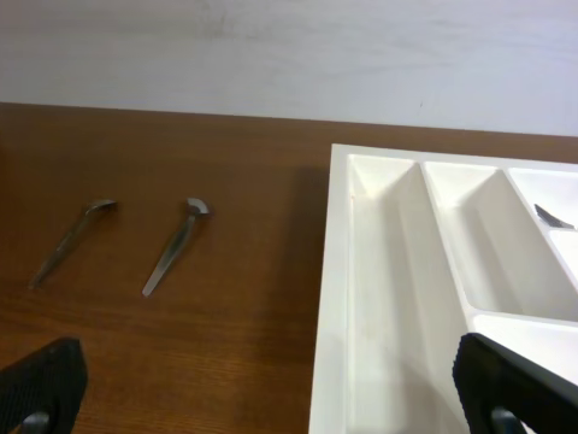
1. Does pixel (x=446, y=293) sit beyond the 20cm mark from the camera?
Yes.
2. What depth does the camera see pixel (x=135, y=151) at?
50.9cm, roughly.
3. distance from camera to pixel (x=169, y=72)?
Looks like 58.2cm.
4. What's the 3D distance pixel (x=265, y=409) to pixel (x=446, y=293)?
Looks like 14.5cm.
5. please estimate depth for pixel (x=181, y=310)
Maybe 30.2cm.
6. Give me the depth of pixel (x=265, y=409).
24.3cm.
